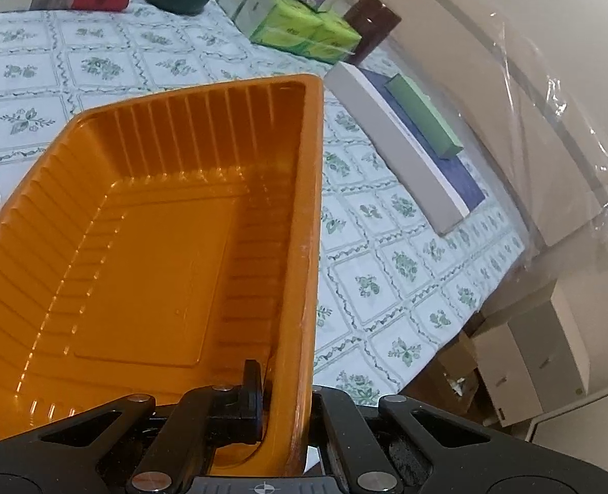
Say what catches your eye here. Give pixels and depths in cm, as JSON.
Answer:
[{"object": "wooden floor", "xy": [445, 376], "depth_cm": 121.2}, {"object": "orange plastic tray", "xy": [142, 252], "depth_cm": 22.0}]

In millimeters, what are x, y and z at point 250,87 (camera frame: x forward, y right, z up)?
(235, -33, 105)

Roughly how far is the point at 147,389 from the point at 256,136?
174 mm

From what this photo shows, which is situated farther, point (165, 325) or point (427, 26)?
point (427, 26)

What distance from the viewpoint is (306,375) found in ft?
0.330

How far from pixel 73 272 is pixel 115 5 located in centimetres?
46.0

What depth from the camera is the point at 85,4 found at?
40.3 centimetres

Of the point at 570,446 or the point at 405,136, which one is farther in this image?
the point at 570,446

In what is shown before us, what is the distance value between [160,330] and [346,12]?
873 millimetres

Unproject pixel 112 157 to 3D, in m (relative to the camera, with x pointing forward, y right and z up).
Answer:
(0.259, -0.142, 0.071)

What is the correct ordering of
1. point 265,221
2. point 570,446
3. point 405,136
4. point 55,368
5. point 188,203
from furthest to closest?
1. point 570,446
2. point 405,136
3. point 188,203
4. point 265,221
5. point 55,368

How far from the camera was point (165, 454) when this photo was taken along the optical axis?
0.059 meters

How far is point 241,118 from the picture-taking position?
9.74 inches

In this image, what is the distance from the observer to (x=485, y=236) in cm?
82.6

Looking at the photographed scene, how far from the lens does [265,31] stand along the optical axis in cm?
59.8

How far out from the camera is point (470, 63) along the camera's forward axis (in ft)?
4.446

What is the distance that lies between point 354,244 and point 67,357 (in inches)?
13.37

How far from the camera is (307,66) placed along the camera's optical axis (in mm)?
656
